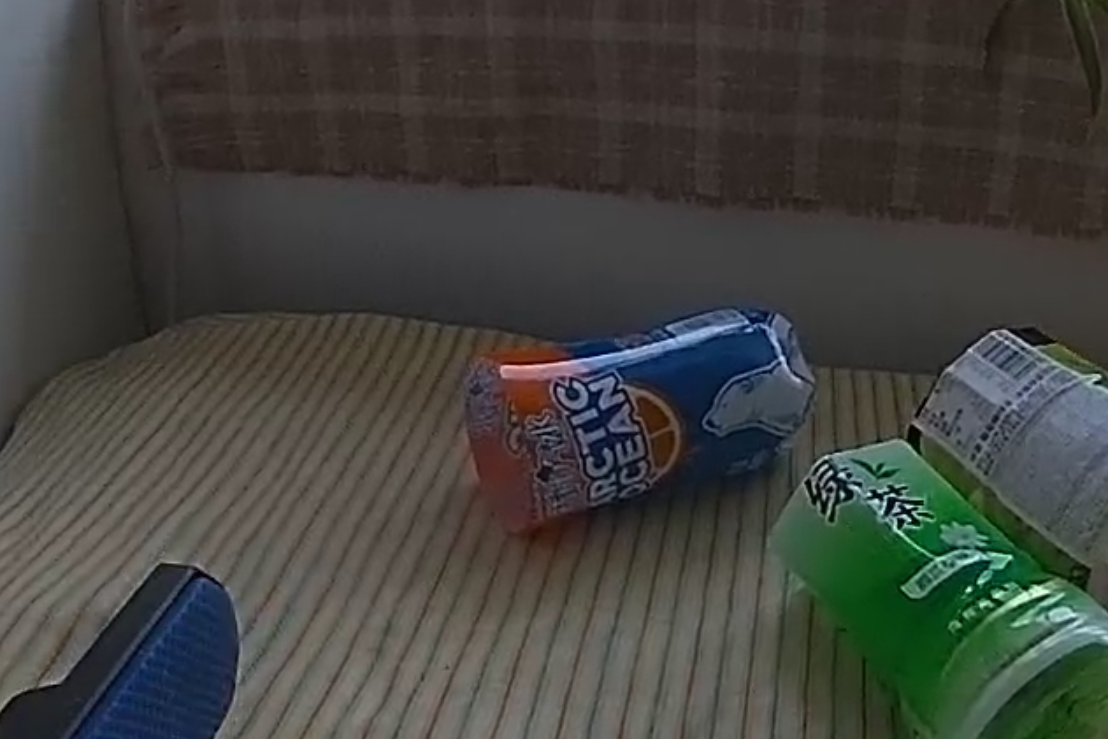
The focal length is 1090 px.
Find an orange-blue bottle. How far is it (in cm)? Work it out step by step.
Position in the image: (629, 415)
Edges: (469, 449), (808, 365)
Span in the image = √((808 - 469)² + (449 - 365)²) = 349 px
Actual span ≈ 13.4 cm
Distance = focal length × actual span / span in the image = 1090 × 13.4 / 349 = 41.9 cm
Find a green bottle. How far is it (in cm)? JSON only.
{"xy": [954, 634], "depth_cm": 28.0}
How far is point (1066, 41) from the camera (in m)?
0.488
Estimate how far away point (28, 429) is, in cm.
44.2
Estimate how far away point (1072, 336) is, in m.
0.551
